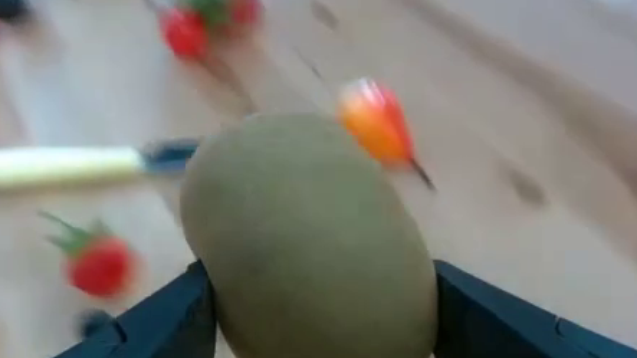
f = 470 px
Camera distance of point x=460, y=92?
22.8 cm
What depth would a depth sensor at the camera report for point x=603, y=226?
18.6 cm
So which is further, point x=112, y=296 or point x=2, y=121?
Point x=2, y=121
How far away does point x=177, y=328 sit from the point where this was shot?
7.1 cm
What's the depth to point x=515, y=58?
23.5 cm
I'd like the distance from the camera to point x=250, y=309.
8.5 cm
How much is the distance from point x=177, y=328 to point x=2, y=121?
25.0 cm
